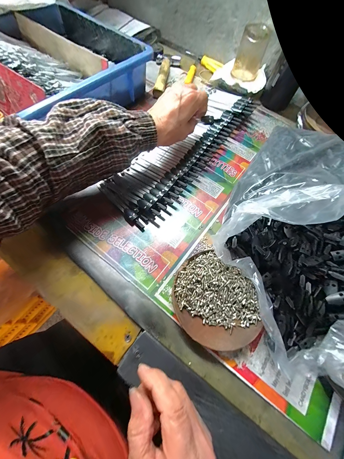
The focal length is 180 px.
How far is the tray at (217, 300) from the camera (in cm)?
22.7
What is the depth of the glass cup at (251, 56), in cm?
39.0
